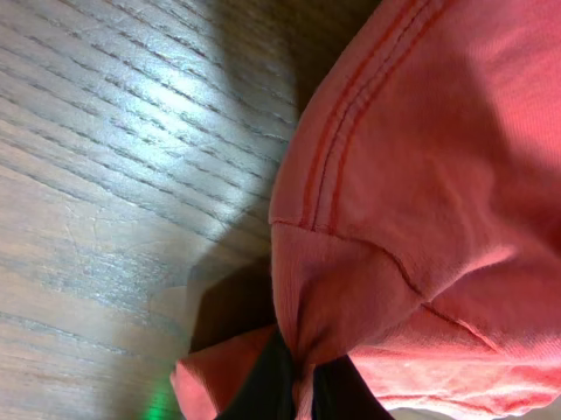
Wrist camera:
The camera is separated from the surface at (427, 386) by 17.1 centimetres.
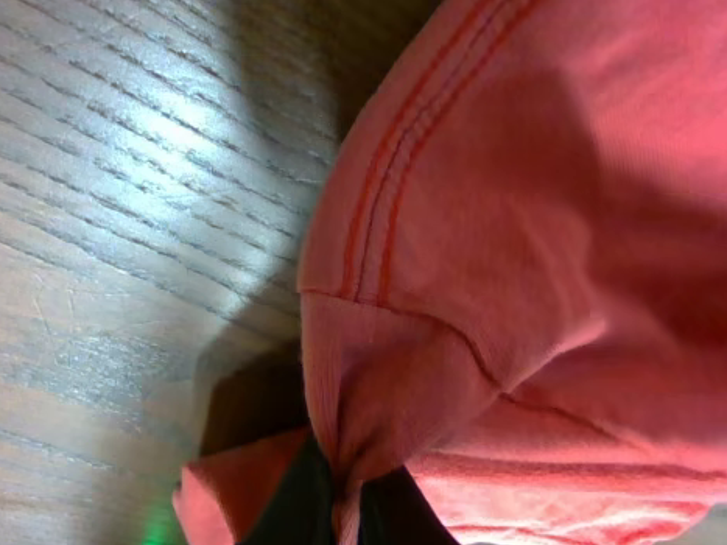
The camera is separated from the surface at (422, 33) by 9.6 centimetres.
